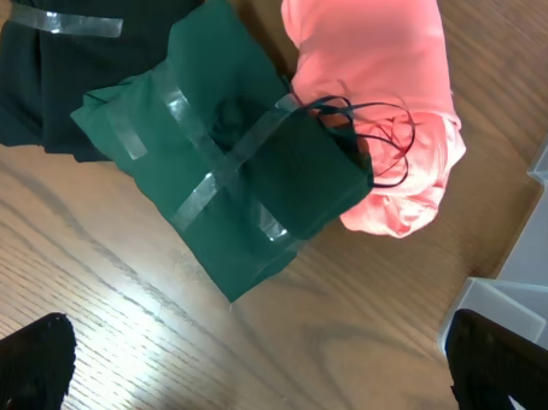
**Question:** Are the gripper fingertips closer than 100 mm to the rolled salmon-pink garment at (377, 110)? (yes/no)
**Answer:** No

